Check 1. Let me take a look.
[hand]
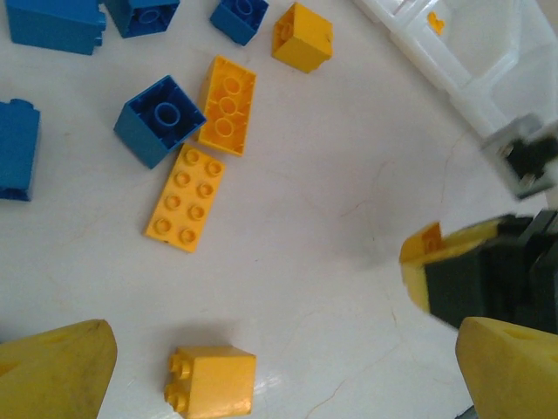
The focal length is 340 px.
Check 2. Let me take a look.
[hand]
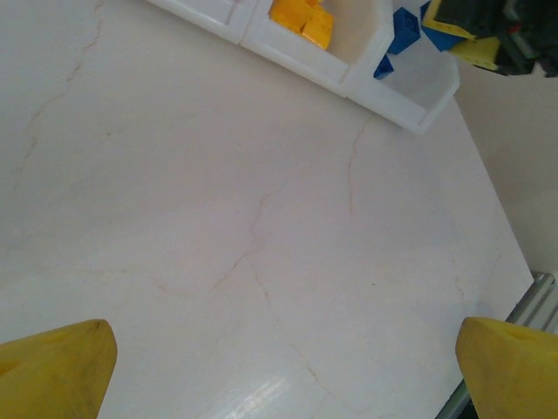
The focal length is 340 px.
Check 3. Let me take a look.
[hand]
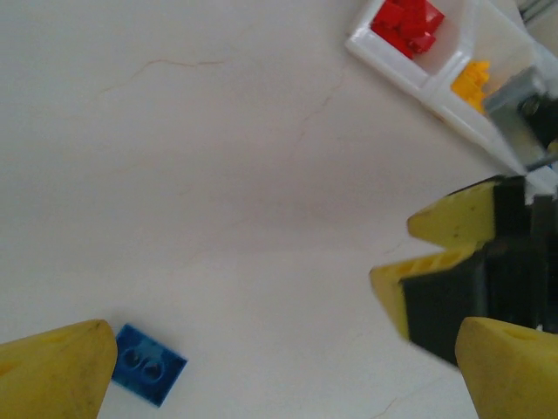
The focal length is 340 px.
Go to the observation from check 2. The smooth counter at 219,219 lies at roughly 0.27 meters from the camera.
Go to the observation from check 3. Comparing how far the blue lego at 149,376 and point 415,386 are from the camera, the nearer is the blue lego at 149,376.
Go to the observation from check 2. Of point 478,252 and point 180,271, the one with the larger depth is point 478,252.
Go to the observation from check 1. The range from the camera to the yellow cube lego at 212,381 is 0.18 meters.
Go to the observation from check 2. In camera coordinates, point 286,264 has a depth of 0.29 meters.
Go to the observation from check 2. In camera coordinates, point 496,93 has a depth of 0.54 meters.
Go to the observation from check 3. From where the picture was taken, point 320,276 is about 0.31 meters away.
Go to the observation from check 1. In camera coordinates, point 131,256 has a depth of 0.20 meters.
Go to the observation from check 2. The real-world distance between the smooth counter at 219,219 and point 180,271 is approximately 0.05 meters.
